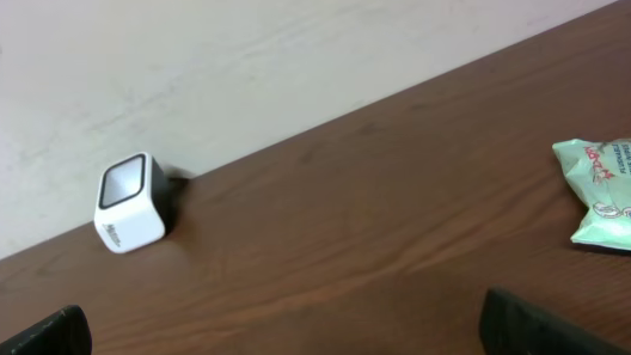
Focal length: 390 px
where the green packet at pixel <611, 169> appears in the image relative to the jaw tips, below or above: above
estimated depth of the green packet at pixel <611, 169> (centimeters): 27.4
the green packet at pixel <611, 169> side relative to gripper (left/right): right
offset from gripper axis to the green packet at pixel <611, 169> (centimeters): right: 23.9; down: 2.9
